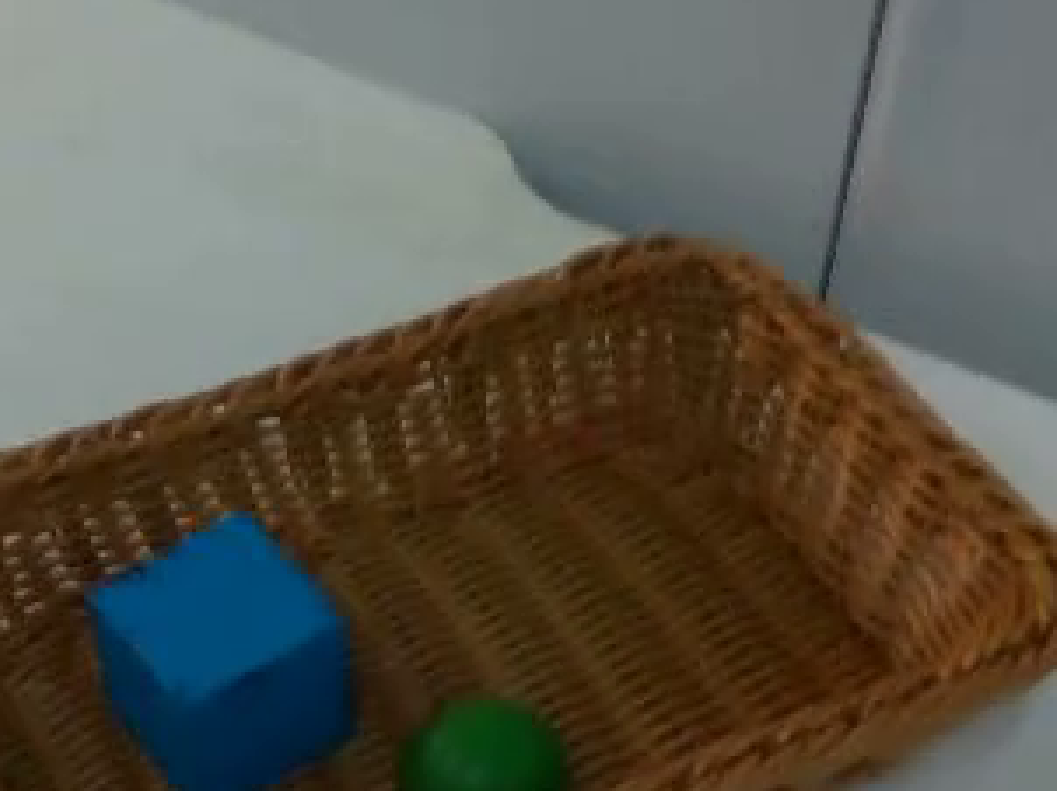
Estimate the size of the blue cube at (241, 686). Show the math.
Real size ~ 6.8 cm
Edge pixels: (161, 559), (293, 769)
Apparent size = sqrt((293 - 161)**2 + (769 - 559)**2) = 248 px
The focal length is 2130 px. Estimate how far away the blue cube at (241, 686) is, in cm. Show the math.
Distance from the camera = focal length * real size / apparent size = 2130 * 6.8 / 248 = 58.4 cm
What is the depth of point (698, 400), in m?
0.661
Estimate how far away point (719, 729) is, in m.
0.595
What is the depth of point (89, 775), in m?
0.596
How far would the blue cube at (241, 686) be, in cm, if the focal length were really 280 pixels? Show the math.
Distance from the camera = focal length * real size / apparent size = 280 * 6.8 / 248 = 7.7 cm
